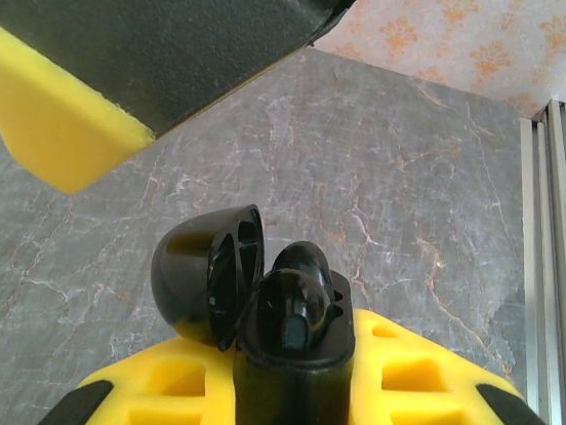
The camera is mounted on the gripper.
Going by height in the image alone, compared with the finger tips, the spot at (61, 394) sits lower.
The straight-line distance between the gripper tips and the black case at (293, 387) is 0.03 m.
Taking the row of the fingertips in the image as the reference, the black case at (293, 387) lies below it.
